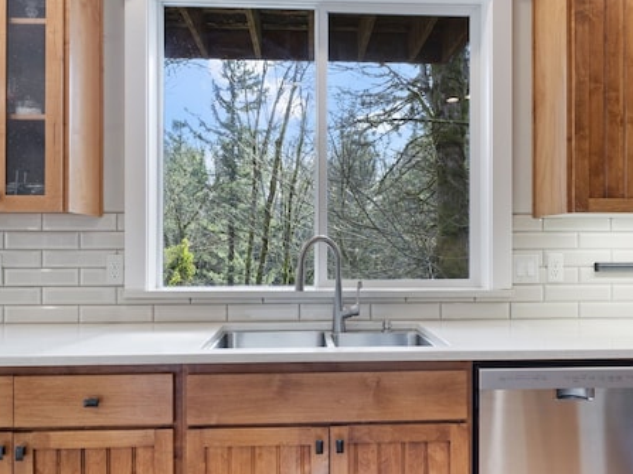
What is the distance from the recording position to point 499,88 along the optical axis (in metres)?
2.23

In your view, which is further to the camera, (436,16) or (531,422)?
(436,16)

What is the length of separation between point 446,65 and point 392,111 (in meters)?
0.32

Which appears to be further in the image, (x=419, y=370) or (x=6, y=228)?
(x=6, y=228)

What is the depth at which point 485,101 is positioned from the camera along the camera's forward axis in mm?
2307

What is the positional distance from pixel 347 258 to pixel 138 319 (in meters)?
0.91

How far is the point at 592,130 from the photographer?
191 cm

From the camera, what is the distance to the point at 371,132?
236 centimetres

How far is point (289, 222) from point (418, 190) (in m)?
0.59

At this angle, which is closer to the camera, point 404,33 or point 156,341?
point 156,341

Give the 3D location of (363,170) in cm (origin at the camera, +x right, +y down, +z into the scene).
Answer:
(21, -29, 236)

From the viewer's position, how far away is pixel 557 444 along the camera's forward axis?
62.9 inches

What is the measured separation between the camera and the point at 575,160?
1915 millimetres

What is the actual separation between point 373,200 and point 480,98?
0.64 m

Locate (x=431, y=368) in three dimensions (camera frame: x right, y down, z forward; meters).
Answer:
(0.35, 0.40, 1.63)

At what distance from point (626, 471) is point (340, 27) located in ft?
6.55

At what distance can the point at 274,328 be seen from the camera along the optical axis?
7.15 ft

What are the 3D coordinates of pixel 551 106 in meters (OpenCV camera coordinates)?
(0.91, -0.51, 2.06)

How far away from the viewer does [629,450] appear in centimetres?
160

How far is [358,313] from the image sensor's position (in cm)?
211

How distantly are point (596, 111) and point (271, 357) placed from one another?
144 cm
